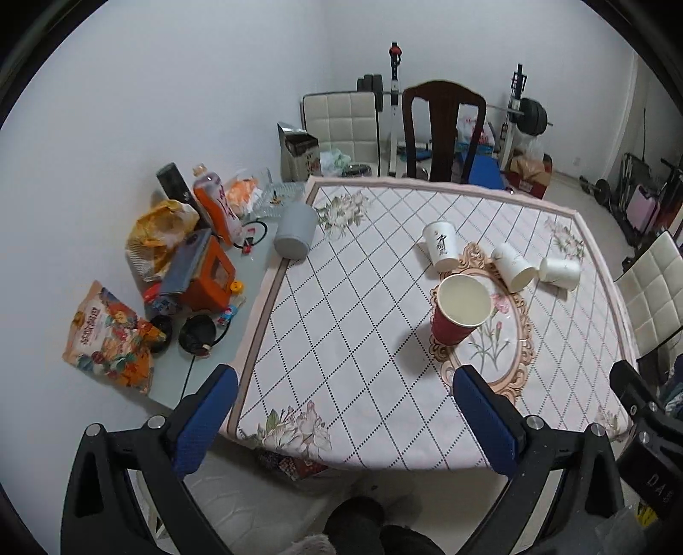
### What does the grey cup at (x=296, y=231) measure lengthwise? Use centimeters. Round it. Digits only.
13

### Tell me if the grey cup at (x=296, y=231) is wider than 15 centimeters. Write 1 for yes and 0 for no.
0

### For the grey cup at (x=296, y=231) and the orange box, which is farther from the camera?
grey cup

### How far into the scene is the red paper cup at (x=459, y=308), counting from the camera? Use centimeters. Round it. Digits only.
36

